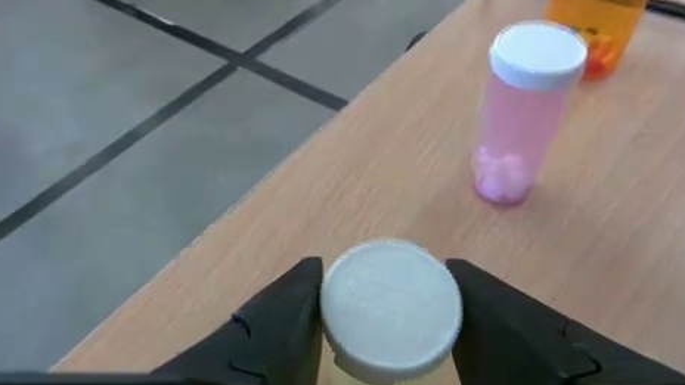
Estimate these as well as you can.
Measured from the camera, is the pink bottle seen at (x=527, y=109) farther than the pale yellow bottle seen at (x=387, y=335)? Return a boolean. true
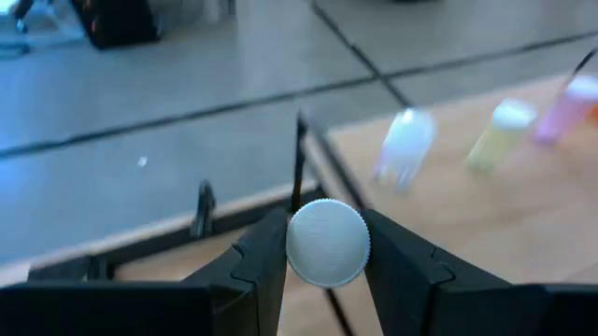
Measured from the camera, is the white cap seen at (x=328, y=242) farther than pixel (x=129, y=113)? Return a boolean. false
